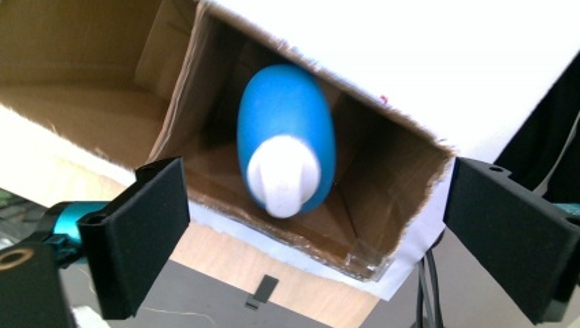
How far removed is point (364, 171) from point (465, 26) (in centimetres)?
17.6

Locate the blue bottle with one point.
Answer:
(287, 146)

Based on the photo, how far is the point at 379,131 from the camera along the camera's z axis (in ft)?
0.956

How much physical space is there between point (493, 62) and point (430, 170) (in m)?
0.204

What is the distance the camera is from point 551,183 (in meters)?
0.409

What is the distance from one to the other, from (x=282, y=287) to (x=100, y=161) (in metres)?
0.281

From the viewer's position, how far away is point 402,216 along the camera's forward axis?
7.20 inches

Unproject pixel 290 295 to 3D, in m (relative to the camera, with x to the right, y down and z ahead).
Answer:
(0.001, 0.185, 0.416)

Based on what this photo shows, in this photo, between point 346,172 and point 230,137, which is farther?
point 346,172

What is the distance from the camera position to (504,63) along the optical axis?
29.8cm

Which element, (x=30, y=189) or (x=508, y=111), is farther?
(x=30, y=189)

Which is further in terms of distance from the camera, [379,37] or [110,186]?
[110,186]

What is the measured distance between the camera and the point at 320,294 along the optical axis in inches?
16.30

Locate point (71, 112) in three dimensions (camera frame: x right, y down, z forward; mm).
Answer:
(-135, -32, 182)

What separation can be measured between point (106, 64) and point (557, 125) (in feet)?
1.707

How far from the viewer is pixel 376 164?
0.257 meters

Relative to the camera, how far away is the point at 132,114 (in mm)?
229

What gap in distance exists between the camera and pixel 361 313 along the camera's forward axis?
16.68 inches
